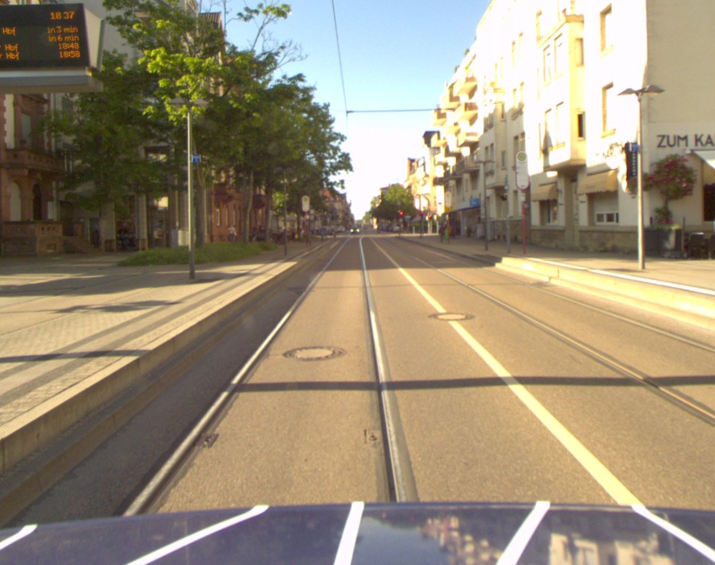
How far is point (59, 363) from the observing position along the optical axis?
5.94 metres

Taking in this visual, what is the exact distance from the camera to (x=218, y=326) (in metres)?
8.32

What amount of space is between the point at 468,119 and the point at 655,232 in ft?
130

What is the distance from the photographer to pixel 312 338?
8328mm

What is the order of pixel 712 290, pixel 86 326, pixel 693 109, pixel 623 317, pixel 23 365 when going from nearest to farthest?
pixel 23 365, pixel 86 326, pixel 623 317, pixel 712 290, pixel 693 109

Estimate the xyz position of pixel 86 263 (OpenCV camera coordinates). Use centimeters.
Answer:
(-1208, -91, 2440)

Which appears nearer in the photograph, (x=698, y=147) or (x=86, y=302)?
(x=86, y=302)

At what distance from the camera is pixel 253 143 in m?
28.8

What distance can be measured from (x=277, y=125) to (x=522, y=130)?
16.5 metres

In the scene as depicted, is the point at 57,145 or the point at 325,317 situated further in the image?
the point at 57,145

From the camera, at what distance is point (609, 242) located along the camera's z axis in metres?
23.5

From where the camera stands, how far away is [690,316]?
27.1 ft

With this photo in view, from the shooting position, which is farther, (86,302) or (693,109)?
(693,109)

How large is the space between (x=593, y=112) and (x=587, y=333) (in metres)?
19.7

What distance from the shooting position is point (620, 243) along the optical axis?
2256 cm

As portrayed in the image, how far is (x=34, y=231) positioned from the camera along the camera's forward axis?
91.2 feet

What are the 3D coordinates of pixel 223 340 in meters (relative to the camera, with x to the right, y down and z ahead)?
(-1.90, 0.79, 7.85)

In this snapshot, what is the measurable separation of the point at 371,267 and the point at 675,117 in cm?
1247

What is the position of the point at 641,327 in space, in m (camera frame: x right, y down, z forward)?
(4.36, 0.67, 8.52)

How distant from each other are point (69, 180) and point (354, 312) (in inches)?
1039

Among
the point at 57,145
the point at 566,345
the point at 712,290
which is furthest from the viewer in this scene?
the point at 57,145

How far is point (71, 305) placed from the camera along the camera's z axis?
10956 millimetres

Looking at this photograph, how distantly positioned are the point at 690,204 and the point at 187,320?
758 inches
